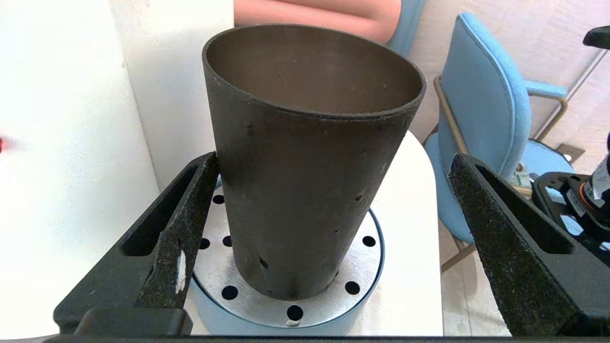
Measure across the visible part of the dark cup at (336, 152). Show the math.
Actual span ≈ 6.2 cm
Opposite edges: (220, 171), (401, 142)
Span in the image = √((401 − 220)² + (171 − 142)²) = 183 px
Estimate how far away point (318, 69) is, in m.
0.13
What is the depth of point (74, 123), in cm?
10.2
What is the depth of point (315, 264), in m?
0.13
